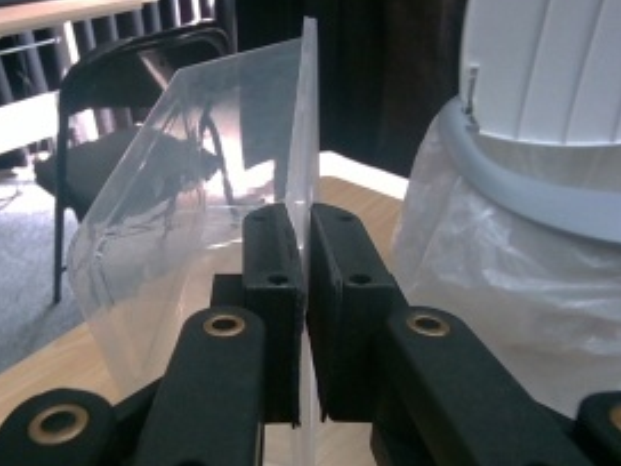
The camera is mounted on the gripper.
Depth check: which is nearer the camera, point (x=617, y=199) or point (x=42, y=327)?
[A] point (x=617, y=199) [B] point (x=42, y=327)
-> [A]
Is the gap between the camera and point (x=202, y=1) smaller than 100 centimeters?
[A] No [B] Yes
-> [A]
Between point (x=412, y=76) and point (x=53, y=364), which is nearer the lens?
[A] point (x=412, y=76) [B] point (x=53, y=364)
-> [B]
